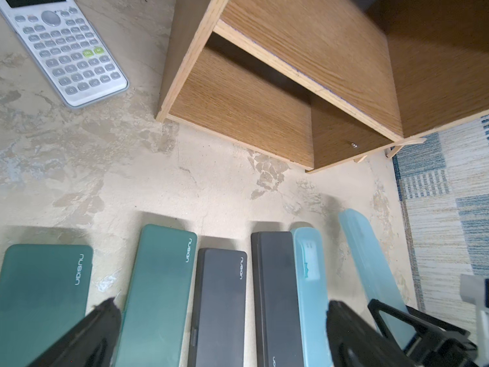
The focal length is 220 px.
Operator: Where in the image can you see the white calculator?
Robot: (65, 50)
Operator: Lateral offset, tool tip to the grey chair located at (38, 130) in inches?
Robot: Grey chair not found
